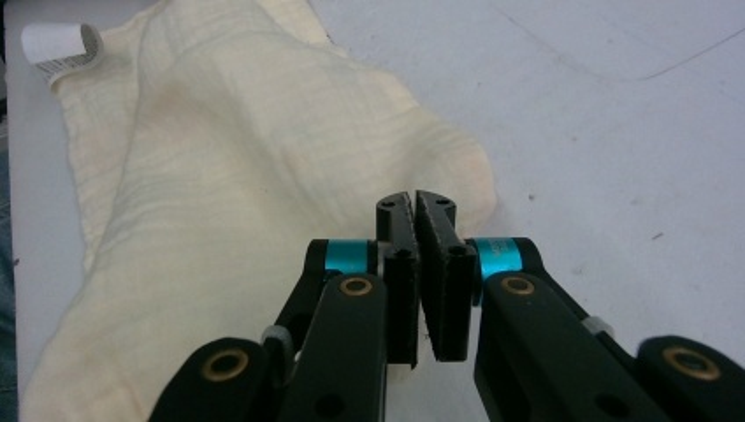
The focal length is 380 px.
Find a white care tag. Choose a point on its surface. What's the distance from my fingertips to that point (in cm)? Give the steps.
Where the fingertips would meet: at (402, 232), depth ≈ 11.2 cm
White care tag: at (64, 46), depth ≈ 19.1 cm
Forward = object depth - fingertip depth = 19.1 - 11.2 = 7.9 cm
Right of the fingertips ≈ -16.4 cm
Down from the fingertips ≈ -8.9 cm
Distance = √(forward² + right² + down²) = √(7.9² + (-16.4)² + (-8.9)²) = 20.3 cm
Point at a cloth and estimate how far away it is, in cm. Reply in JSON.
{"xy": [246, 138], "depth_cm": 15.8}
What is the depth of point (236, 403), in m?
0.049
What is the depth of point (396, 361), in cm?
8.0
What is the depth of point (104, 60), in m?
0.226
